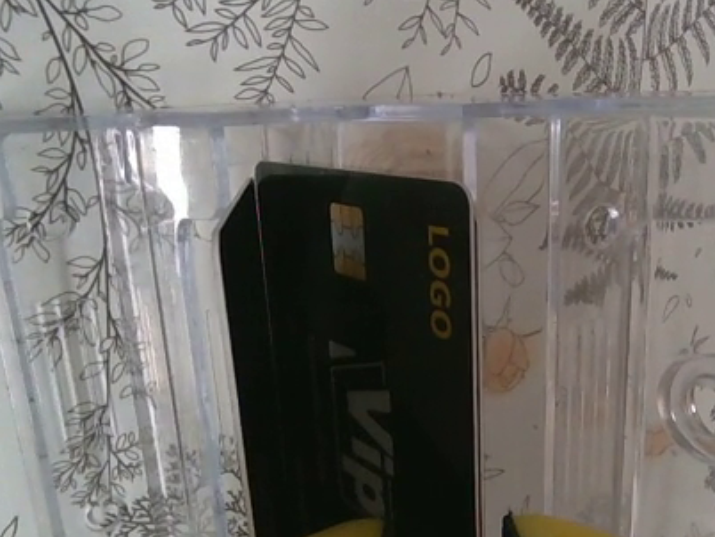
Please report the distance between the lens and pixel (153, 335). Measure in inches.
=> 5.8 in, roughly.
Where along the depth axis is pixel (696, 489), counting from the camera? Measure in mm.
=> The depth is 242 mm.
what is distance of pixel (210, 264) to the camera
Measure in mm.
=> 150 mm from the camera.
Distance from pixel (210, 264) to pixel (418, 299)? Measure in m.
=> Just about 0.074 m.
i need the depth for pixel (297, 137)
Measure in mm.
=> It's about 152 mm away.
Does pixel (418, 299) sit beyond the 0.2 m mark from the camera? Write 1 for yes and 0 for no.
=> 0
